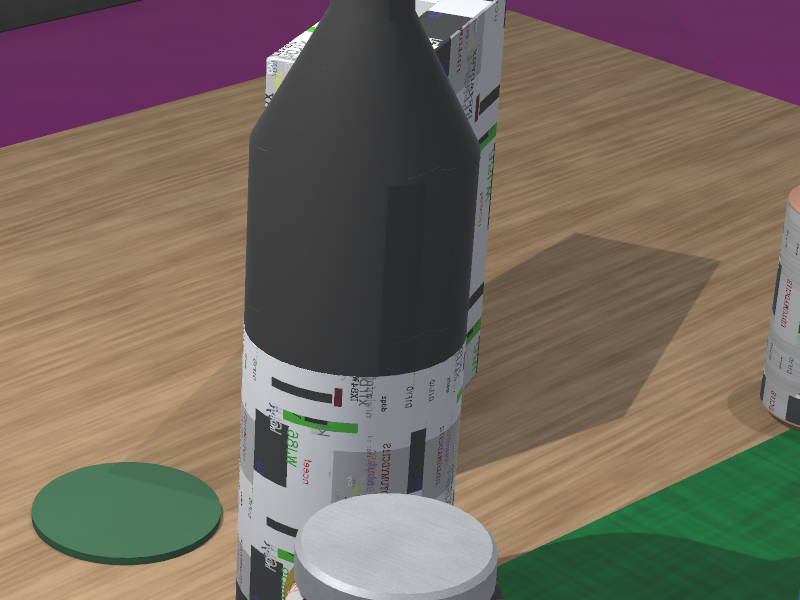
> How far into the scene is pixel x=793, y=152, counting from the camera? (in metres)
1.52
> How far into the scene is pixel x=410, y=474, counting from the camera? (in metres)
0.85
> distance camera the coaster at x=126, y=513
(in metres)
1.02
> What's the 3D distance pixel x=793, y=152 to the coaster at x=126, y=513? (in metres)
0.67
